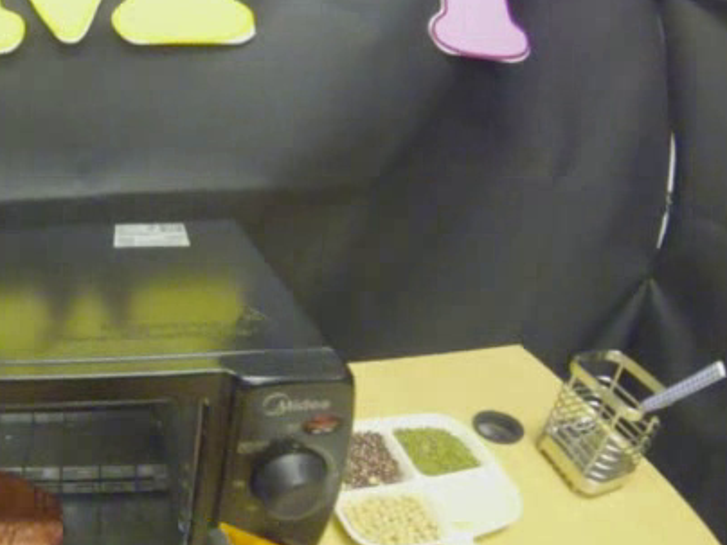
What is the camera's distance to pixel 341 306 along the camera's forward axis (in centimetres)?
70.3

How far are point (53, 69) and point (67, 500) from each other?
1.491ft

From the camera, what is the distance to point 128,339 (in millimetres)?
229

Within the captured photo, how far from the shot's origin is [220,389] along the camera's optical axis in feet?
0.727

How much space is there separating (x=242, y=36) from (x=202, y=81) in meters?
0.075

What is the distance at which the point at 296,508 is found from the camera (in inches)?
9.64

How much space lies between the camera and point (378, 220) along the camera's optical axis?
2.283ft

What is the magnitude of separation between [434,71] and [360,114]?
0.410 ft

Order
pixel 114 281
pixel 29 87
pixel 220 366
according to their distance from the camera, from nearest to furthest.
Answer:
pixel 220 366
pixel 114 281
pixel 29 87

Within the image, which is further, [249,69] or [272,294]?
[249,69]

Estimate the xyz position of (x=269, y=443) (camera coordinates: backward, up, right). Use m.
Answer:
(-0.233, -0.080, -0.036)

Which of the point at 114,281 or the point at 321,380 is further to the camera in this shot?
the point at 114,281

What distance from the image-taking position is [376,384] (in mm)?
577

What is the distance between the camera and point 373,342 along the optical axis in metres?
0.745

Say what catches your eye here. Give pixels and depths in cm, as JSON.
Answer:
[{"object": "divided dish", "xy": [423, 482], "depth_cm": 42.5}]

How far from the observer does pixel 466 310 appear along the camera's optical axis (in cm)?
80.8

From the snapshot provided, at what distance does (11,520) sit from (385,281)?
54.3 cm

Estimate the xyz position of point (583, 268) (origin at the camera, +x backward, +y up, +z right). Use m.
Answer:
(-0.903, 0.016, 0.366)
